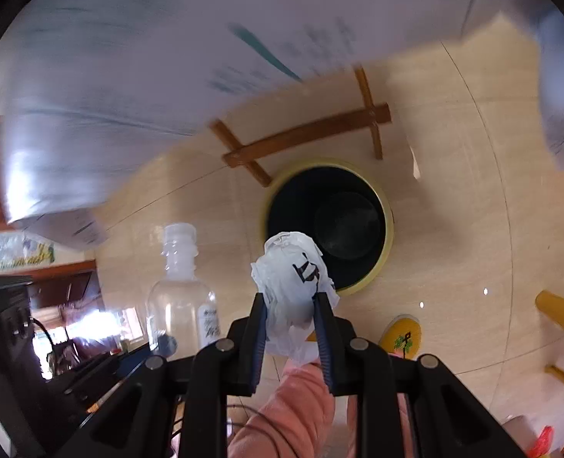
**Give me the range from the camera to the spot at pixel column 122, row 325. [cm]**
127 cm

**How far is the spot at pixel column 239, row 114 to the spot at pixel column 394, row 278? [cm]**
72 cm

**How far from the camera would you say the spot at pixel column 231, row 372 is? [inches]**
3 in

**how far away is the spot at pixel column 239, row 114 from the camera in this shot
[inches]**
30 in

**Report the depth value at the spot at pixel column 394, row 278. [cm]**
55 cm

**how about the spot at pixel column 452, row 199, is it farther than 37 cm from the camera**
Yep

